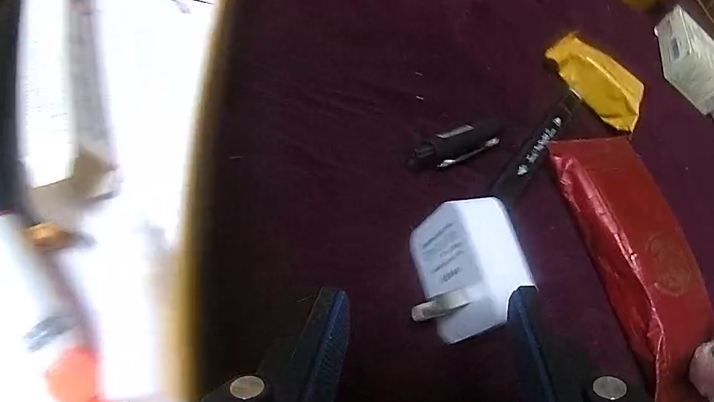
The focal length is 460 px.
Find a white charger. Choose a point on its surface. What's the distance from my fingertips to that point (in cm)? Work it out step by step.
Where the fingertips would meet: at (421, 303), depth ≈ 13.1 cm
White charger: at (465, 249), depth ≈ 16.6 cm
Forward = object depth - fingertip depth = 16.6 - 13.1 = 3.5 cm
Right of the fingertips ≈ 1.6 cm
Down from the fingertips ≈ -1.1 cm
Distance = sqrt(forward^2 + right^2 + down^2) = sqrt(3.5^2 + 1.6^2 + (-1.1)^2) = 4.0 cm
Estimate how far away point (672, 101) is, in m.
0.392
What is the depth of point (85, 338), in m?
0.118
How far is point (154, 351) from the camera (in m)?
0.129
